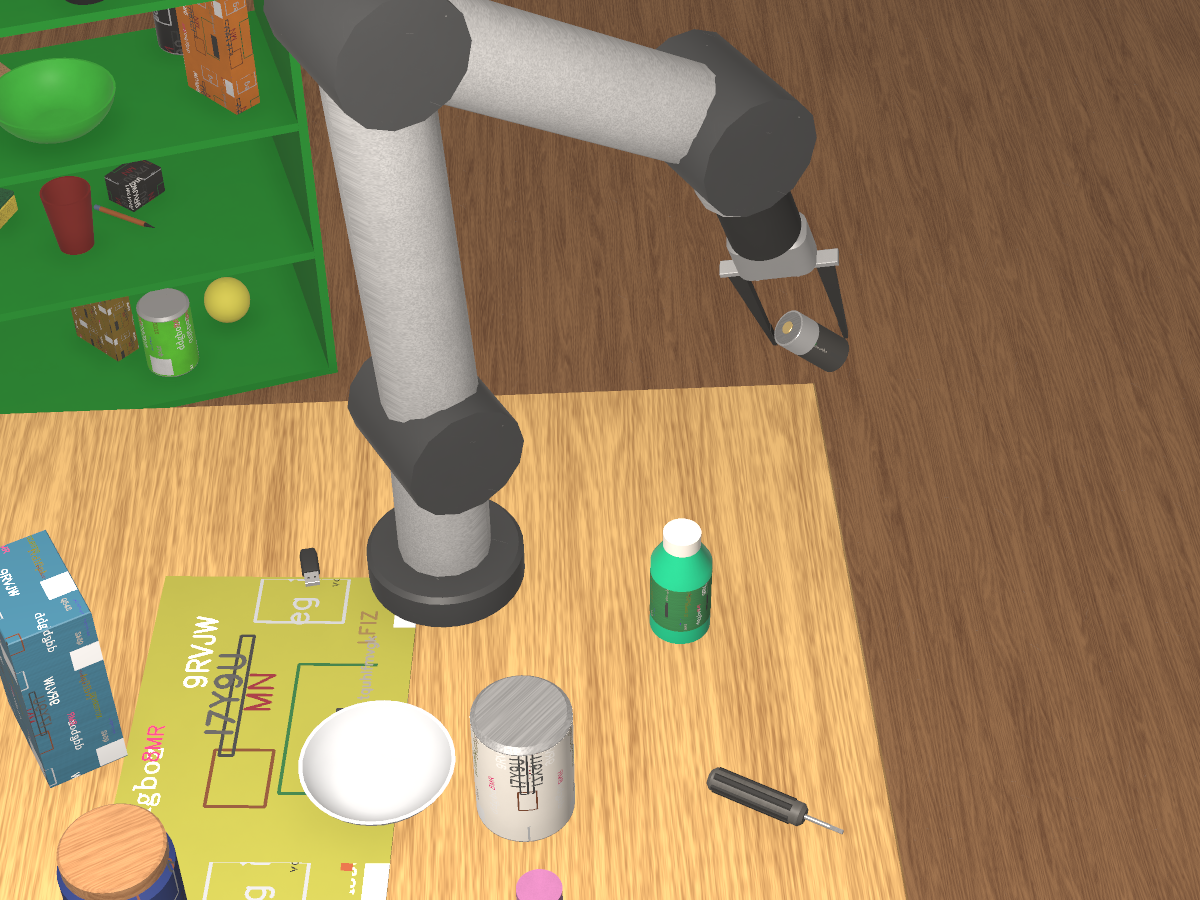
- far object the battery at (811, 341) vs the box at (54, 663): battery
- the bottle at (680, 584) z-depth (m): 1.7
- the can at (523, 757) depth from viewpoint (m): 1.5
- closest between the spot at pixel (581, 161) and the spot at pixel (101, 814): spot at pixel (101, 814)
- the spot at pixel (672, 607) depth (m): 1.7
